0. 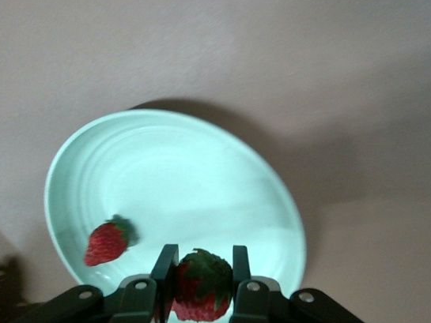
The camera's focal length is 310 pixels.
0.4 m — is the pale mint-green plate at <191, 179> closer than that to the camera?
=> yes
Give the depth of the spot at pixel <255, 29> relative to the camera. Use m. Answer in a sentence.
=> The spot at pixel <255, 29> appears at a camera distance of 0.178 m.
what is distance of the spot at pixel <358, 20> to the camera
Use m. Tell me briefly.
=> The depth of the spot at pixel <358, 20> is 0.163 m.
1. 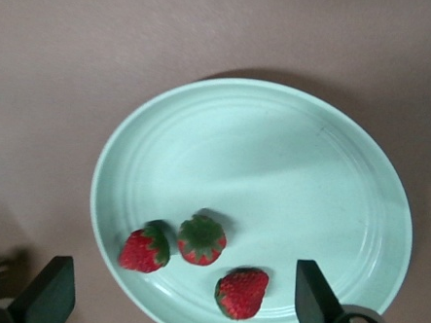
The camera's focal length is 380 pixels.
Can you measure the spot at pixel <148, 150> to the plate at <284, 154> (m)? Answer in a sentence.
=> Measured point to point, the spot at pixel <148, 150> and the plate at <284, 154> are 0.090 m apart.
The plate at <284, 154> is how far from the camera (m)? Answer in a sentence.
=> Relative to the camera, the plate at <284, 154> sits at a depth of 0.234 m.
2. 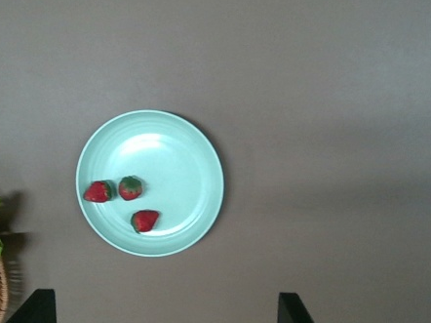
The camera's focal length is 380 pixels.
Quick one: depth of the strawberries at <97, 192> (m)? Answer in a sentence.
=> By my estimate, the strawberries at <97, 192> are 0.494 m from the camera.
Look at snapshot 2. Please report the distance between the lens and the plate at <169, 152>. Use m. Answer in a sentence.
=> The distance from the camera to the plate at <169, 152> is 0.514 m.
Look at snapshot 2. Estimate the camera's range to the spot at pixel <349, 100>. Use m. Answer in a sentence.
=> The range from the camera to the spot at pixel <349, 100> is 0.502 m.
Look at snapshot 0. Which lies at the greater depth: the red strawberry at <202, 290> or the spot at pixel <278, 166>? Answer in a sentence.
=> Of the pair the red strawberry at <202, 290> and the spot at pixel <278, 166>, the one farther out is the spot at pixel <278, 166>.
